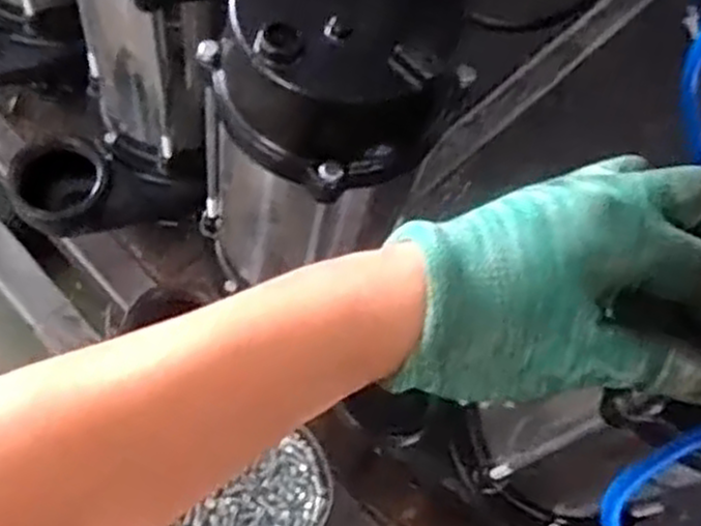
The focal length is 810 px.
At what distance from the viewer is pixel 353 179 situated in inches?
15.90

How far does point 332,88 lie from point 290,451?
32.5 cm

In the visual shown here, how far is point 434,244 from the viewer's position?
29.8cm

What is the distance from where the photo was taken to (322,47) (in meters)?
0.37

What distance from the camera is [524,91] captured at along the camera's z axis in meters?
0.85

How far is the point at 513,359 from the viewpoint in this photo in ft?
0.97

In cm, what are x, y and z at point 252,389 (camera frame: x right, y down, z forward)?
(-3.5, 4.4, 28.0)

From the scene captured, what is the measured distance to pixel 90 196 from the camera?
0.60 m

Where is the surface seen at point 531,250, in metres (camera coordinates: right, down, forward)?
(0.061, -0.005, 0.290)

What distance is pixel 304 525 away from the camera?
1.944 feet

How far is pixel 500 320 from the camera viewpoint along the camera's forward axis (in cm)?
28.9

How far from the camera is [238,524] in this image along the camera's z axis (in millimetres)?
589

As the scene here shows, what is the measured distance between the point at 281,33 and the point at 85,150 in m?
0.29

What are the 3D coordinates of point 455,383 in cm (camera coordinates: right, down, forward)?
(3.6, 4.3, 30.0)
